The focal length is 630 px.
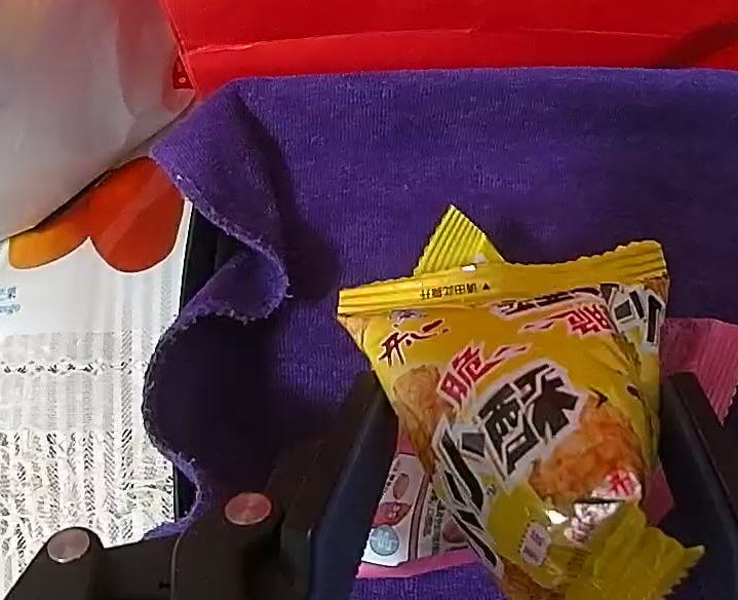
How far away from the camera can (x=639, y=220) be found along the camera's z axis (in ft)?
0.697

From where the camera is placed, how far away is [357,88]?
20.6 centimetres

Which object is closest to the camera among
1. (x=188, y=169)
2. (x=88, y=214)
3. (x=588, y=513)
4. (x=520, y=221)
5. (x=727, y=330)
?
(x=588, y=513)

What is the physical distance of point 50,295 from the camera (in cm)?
22.3

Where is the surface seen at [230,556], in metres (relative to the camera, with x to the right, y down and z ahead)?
(-0.019, 0.032, 0.074)

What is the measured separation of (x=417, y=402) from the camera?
0.106m

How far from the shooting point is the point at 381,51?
204 mm

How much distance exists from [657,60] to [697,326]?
4.22 inches

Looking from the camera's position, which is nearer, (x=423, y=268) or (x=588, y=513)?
(x=588, y=513)

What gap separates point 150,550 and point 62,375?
0.151 metres

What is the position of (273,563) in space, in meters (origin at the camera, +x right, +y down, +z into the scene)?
(-0.014, 0.035, 0.078)

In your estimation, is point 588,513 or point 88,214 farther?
point 88,214

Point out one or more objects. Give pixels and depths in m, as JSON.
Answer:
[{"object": "pink packet", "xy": [705, 351], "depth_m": 0.152}, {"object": "yellow snack packet", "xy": [526, 439], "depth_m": 0.091}, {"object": "purple cloth", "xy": [587, 151], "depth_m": 0.218}]

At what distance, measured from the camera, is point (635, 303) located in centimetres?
11.5

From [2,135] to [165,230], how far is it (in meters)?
0.073

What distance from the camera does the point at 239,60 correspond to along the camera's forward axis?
0.205 metres

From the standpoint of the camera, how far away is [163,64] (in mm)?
235

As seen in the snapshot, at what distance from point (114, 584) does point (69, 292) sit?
6.70 inches
